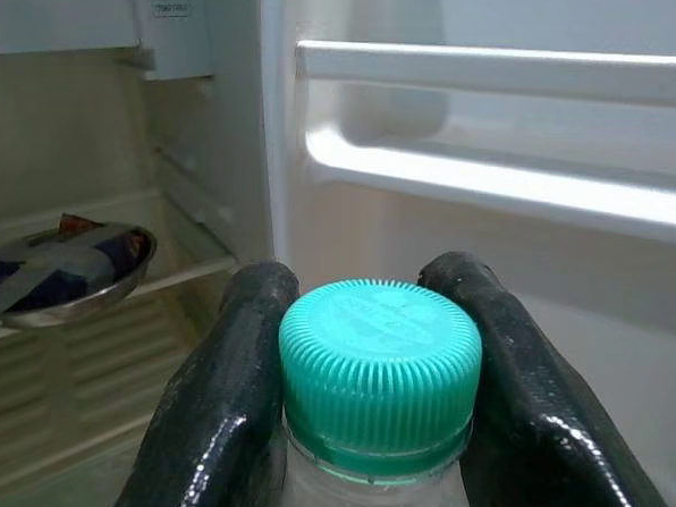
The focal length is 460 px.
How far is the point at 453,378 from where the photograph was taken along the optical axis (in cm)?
6.1

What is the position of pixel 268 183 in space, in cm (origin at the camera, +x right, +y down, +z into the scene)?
(-3.4, -3.4, 22.2)

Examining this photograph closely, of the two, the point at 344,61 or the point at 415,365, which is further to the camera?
the point at 344,61

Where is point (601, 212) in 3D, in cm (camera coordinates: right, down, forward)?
(8.8, -1.3, 14.9)

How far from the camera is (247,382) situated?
0.200 feet

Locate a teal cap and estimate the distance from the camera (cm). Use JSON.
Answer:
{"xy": [380, 365], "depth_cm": 6.1}

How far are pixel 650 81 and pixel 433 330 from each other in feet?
0.39

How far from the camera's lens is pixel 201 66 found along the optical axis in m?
0.36

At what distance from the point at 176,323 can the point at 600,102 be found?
0.61 m

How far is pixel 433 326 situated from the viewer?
69 millimetres

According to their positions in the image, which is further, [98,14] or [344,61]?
[98,14]

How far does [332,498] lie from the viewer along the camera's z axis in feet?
0.22

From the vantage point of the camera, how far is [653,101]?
0.439ft

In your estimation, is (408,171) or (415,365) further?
(408,171)

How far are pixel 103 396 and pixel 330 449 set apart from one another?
564mm

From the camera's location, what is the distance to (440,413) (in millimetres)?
61

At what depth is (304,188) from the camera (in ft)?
0.75
